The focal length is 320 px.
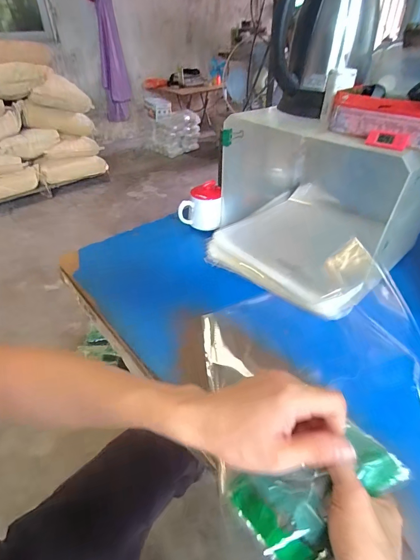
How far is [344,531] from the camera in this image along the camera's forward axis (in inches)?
9.90

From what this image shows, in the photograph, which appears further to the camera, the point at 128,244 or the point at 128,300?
the point at 128,244

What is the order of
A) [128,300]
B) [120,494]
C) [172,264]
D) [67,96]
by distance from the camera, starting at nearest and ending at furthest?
[120,494]
[128,300]
[172,264]
[67,96]

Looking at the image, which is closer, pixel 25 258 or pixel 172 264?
pixel 172 264

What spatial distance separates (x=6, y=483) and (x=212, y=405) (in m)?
1.15

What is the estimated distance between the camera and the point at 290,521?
0.899ft

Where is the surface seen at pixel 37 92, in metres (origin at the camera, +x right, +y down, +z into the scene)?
(-1.243, -1.356, 2.244)

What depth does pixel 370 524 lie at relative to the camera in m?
0.25

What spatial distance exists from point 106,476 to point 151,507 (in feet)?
0.26

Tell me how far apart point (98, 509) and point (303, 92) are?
2.430ft

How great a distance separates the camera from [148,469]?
47.0 centimetres

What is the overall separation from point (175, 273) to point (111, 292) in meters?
0.14

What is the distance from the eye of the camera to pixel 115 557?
1.401 ft

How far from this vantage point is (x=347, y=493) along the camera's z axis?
0.26 metres

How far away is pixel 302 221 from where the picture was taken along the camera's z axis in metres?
0.86

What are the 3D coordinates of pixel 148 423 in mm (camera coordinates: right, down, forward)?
(-56, 131, 292)

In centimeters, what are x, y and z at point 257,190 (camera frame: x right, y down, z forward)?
(14.5, -27.3, 95.8)

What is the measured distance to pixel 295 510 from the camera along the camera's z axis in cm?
27.8

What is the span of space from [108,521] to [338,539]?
1.075ft

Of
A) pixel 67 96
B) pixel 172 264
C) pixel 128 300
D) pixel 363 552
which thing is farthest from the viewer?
pixel 67 96

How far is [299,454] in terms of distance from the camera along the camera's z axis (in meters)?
0.25

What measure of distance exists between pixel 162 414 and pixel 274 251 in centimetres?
66.6
